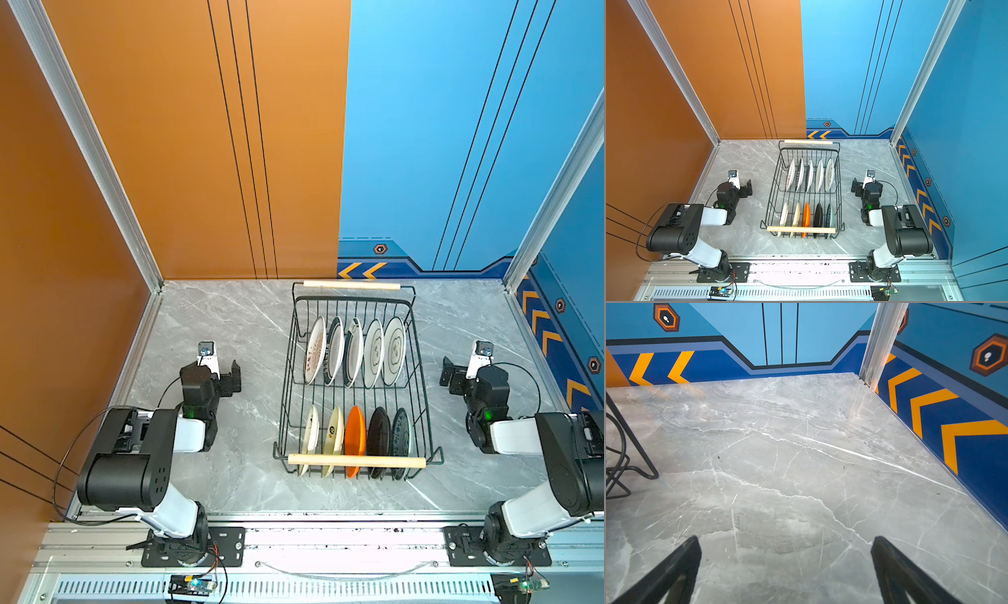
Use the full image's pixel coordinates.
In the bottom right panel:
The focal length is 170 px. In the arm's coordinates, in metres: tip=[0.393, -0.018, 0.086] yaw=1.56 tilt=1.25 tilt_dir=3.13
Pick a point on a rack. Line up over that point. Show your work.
Rack: at (654, 475)
Going straight down, the gripper lands at: (786, 575)
Error right in the picture ≈ -0.169 m
Error up in the picture ≈ 0.100 m
Picture right, in the arm's axes = (cos(yaw), sin(yaw)) = (cos(1.56), sin(1.56)) = (0.011, 1.000)
Picture up, in the arm's axes = (-sin(yaw), cos(yaw)) = (-1.000, 0.011)
Move = error right · picture right + error up · picture up = -0.169 · (0.011, 1.000) + 0.100 · (-1.000, 0.011) = (-0.102, -0.168) m
Goal = tip + move = (0.393, -0.018) + (-0.102, -0.168) = (0.291, -0.186) m
Distance to move = √((-0.102)² + (-0.168)²) = 0.197 m
Lined up before moving (within 0.02 m)? 0.197 ≥ 0.02, so no
